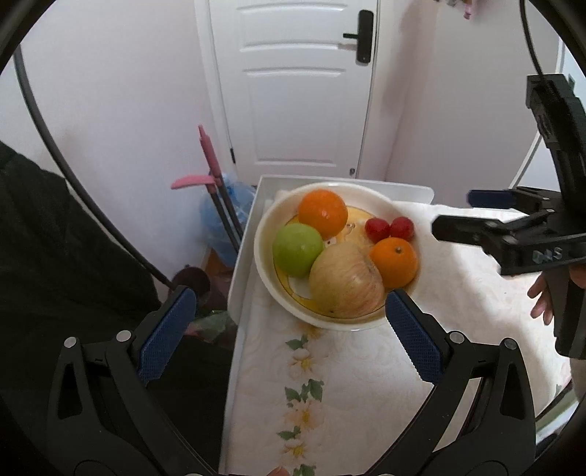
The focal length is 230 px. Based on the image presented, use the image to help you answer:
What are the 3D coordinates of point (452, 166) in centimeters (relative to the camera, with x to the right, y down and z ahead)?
(54.1, -19.4, 60.0)

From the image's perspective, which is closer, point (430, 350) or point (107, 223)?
point (430, 350)

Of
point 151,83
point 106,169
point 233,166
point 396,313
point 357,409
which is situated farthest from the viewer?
point 233,166

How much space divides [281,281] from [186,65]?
96.9 cm

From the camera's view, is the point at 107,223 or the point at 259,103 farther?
the point at 259,103

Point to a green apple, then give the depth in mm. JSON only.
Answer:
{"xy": [297, 249], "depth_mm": 219}

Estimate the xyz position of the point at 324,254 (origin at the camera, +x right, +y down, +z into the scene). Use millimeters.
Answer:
(29, 26, 197)

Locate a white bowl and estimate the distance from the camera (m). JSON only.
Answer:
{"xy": [261, 234], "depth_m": 0.250}

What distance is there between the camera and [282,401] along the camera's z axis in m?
0.16

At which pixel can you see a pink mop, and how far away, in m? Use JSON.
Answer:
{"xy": [210, 156], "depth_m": 0.396}

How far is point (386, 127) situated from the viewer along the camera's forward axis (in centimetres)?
105.2

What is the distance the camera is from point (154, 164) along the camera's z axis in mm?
654

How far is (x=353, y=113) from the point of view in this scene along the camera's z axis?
3.350 ft

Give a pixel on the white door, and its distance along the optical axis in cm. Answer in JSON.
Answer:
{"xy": [293, 84], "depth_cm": 93.5}

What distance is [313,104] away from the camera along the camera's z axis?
1.01m

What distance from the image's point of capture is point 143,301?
39.3 centimetres

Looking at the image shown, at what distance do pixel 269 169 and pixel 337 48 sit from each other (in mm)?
819

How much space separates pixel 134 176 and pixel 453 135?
103.4 cm

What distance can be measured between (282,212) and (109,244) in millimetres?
333

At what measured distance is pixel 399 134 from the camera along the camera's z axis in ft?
3.46

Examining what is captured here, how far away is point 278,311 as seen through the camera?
22.4 centimetres

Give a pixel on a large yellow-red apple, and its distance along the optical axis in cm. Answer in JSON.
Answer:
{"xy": [346, 282], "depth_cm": 17.2}
